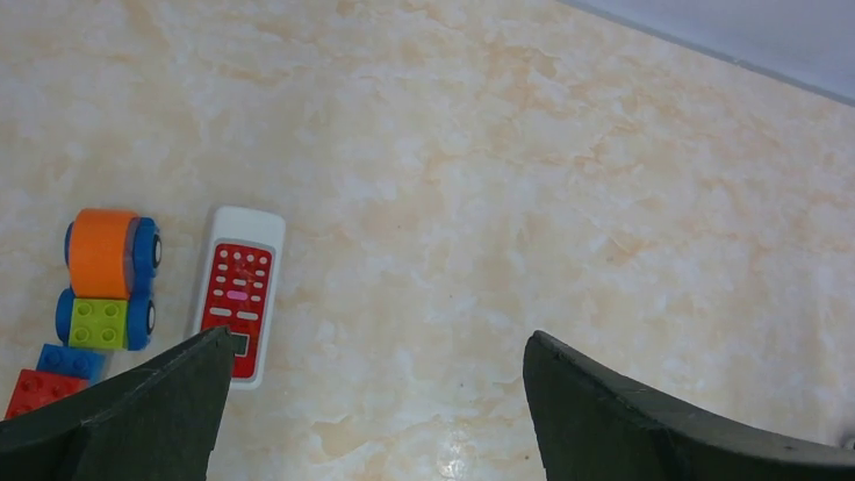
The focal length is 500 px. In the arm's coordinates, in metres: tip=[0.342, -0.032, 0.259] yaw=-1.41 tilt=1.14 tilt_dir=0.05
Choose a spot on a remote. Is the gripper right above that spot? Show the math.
Remote: pixel (236, 295)
Going straight down, the gripper lands at: (297, 385)
Offset right in the picture ≈ -0.049 m
Offset up in the picture ≈ 0.063 m
Picture right, in the arm's axes = (cos(yaw), sin(yaw)) = (cos(-1.41), sin(-1.41)) = (0.160, -0.987)
Picture up, in the arm's axes = (-sin(yaw), cos(yaw)) = (0.987, 0.160)
Move = offset right * picture right + offset up * picture up = -0.049 * (0.160, -0.987) + 0.063 * (0.987, 0.160) = (0.054, 0.058) m
New position = tip + move = (0.342, -0.032) + (0.054, 0.058) = (0.396, 0.026) m
Length of the move = sqrt(0.054^2 + 0.058^2) = 0.079 m
Lined up (within 0.02 m)? 0.079 >= 0.02, so no
